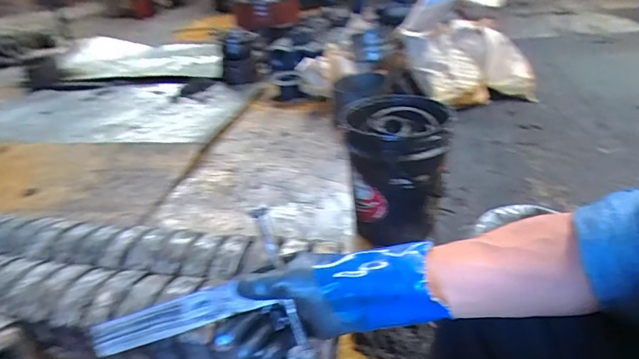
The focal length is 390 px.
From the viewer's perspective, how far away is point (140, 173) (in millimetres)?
1762

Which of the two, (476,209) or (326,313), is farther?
(476,209)

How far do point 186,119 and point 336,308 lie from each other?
2.256 meters

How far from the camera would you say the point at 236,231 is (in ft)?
4.362

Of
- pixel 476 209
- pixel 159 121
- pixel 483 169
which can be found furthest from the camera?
pixel 159 121

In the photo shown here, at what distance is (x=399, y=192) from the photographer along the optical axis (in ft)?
3.584

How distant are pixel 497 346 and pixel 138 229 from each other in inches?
35.79

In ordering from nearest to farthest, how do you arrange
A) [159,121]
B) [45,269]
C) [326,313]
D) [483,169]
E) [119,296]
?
[326,313], [119,296], [45,269], [483,169], [159,121]

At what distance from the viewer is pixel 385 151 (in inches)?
40.79

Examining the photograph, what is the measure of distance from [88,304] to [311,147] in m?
1.227

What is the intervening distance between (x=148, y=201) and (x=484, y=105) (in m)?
1.959

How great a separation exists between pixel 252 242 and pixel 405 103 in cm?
68.3

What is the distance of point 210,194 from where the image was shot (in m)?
1.551

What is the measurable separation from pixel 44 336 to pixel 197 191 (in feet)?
2.553

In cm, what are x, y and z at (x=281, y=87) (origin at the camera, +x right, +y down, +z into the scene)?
(-28.6, -68.6, 290.3)

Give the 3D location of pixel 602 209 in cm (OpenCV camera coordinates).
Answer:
(26.5, 2.8, 36.6)

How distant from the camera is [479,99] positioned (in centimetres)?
242.7

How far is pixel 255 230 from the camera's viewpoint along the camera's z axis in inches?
52.42

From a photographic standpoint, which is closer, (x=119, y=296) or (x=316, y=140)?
(x=119, y=296)

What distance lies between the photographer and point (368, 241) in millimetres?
1182

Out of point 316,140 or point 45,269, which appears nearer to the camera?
point 45,269

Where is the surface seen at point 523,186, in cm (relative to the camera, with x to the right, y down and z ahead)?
(82.2, 2.7, 157.7)

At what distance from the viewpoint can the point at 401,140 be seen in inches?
39.66
